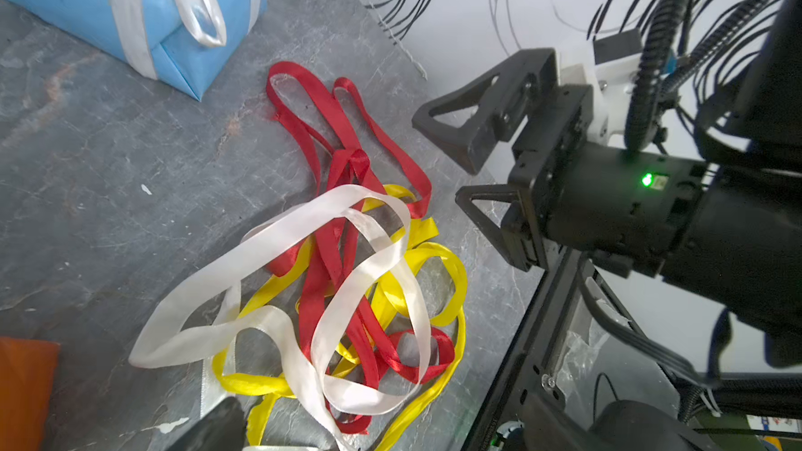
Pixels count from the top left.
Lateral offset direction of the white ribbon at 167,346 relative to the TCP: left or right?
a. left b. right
a. left
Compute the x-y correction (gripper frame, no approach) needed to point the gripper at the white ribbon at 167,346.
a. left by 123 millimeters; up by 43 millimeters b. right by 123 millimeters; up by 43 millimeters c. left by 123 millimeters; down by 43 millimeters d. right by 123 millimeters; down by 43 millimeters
c. left by 123 millimeters; down by 43 millimeters
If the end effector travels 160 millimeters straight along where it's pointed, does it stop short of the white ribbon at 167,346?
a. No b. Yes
a. No
